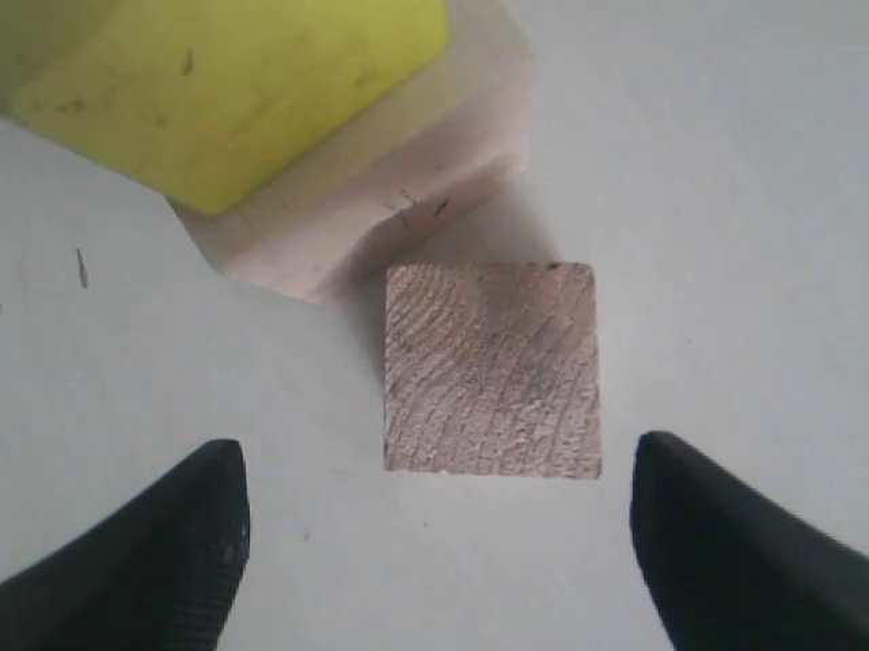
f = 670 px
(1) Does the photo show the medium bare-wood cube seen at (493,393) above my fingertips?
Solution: Yes.
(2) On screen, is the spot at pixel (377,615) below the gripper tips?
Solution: Yes.
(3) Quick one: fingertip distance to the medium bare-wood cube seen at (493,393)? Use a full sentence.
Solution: The straight-line distance between the gripper tips and the medium bare-wood cube seen at (493,393) is 37 millimeters.
